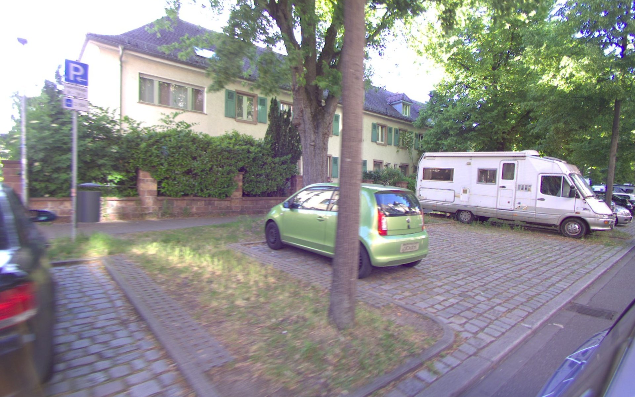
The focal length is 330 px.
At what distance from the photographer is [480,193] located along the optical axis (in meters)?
13.2

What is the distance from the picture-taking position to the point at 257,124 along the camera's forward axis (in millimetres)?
17913

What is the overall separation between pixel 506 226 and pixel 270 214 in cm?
981

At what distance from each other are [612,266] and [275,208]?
732cm

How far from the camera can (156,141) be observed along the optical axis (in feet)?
36.2

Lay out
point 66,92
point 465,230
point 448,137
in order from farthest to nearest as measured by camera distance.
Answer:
1. point 448,137
2. point 465,230
3. point 66,92

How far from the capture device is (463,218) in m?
14.1

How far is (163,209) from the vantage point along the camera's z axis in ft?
36.2

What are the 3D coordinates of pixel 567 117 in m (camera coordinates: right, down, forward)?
(10.17, -2.98, 13.14)

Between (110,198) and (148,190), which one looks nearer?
(110,198)

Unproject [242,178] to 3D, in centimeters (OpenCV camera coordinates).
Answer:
(-284, -63, 1320)

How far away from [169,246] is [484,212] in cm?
1183

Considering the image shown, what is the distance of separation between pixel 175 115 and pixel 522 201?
13.1 meters

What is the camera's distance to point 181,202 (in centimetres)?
1143

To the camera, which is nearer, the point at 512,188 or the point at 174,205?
the point at 174,205

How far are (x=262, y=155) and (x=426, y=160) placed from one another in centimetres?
729

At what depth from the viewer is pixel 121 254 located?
5724 millimetres

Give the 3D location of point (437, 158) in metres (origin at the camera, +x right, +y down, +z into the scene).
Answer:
(5.47, -1.51, 14.45)

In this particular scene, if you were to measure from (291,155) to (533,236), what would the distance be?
9440 millimetres

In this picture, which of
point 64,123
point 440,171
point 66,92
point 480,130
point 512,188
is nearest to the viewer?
point 66,92

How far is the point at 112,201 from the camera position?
10066mm

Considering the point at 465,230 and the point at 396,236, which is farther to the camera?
the point at 465,230

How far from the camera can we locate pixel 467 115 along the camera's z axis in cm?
1982
